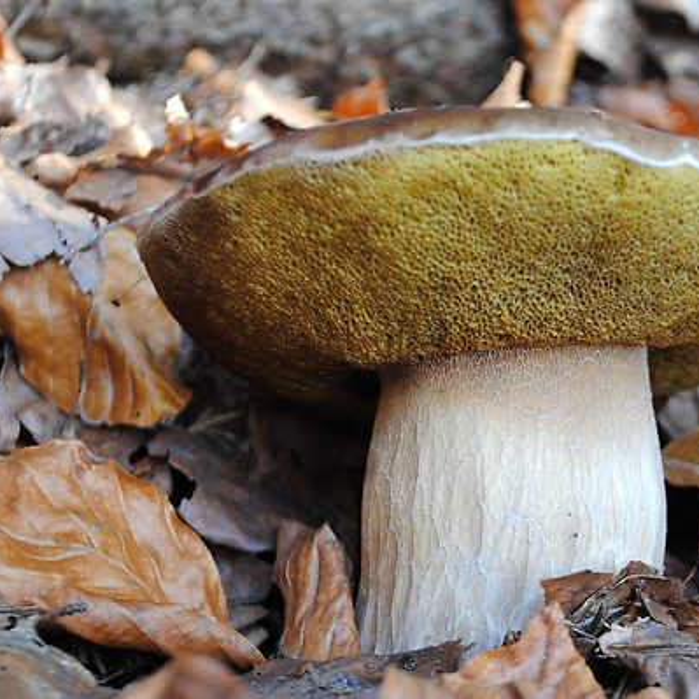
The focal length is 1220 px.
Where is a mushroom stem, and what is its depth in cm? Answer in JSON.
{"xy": [505, 489], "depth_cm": 23.8}
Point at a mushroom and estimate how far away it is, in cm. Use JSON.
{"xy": [496, 328], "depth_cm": 23.2}
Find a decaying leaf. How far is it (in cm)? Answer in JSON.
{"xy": [81, 547], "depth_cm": 22.6}
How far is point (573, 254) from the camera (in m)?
0.212
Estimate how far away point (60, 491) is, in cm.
23.3
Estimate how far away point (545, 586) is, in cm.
22.8
